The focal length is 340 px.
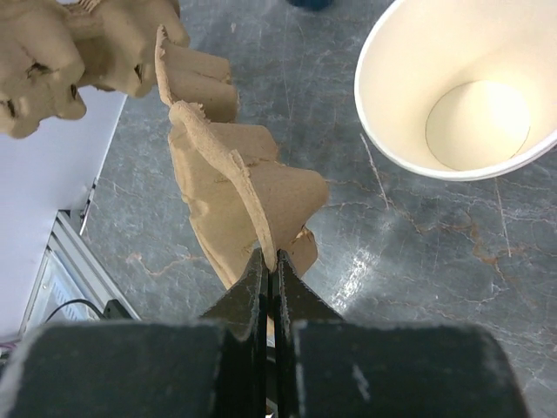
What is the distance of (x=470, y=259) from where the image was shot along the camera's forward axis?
245mm

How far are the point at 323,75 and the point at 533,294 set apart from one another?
0.784ft

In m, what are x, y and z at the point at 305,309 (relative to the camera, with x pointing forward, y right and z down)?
(0.084, 0.007, 0.025)

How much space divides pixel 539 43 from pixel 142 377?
20.5cm

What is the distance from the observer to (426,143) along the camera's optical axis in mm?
239

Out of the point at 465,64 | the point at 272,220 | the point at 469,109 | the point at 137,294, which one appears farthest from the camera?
the point at 137,294

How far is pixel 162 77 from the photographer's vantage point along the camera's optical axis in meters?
0.176

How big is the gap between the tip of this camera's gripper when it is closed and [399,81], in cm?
11.7

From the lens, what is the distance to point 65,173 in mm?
559

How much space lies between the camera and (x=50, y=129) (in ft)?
1.674

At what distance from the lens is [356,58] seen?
0.971ft

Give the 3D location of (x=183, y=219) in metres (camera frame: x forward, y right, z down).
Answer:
(0.412, -0.113, 0.011)

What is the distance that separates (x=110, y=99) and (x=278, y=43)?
301mm

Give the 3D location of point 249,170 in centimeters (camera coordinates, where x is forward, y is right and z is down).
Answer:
(11.8, -1.0, -1.4)

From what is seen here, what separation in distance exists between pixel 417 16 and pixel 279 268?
12.9cm

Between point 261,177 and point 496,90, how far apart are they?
18.5 cm

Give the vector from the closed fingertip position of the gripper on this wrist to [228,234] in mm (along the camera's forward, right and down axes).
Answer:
(49, -26, -6)

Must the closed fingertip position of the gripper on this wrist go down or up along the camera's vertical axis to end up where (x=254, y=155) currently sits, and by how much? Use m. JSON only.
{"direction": "up", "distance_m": 0.045}

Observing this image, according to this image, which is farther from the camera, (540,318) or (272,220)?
(540,318)

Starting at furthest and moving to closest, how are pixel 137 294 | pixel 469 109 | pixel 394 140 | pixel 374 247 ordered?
pixel 137 294 > pixel 374 247 > pixel 469 109 > pixel 394 140

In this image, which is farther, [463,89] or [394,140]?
[463,89]

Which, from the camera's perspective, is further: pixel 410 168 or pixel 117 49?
pixel 117 49

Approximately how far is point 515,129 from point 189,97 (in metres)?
0.200

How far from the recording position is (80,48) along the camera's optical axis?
27.8 centimetres

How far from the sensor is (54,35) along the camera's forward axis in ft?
0.788

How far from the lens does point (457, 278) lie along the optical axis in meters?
0.249

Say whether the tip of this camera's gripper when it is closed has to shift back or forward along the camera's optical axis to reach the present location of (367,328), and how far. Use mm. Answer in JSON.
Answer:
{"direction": "back", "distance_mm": 115}
